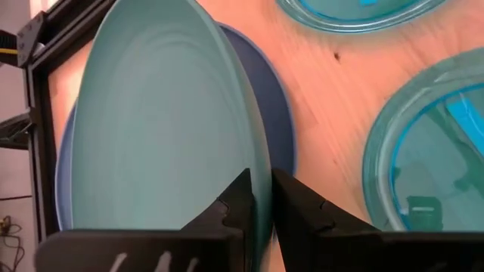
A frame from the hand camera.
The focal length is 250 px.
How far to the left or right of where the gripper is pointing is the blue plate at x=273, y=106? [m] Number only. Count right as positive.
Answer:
+0.012
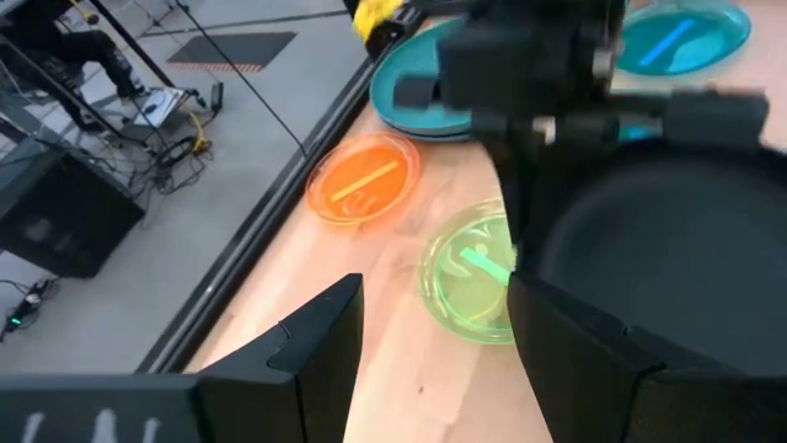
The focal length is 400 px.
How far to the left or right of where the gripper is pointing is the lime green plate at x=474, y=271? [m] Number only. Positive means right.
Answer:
+0.065
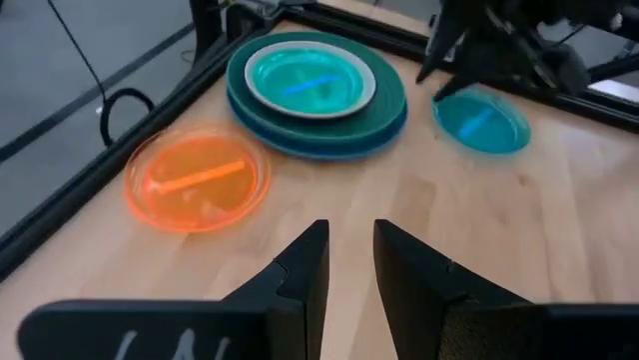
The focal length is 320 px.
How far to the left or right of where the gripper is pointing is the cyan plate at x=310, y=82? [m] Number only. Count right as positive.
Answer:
-0.030
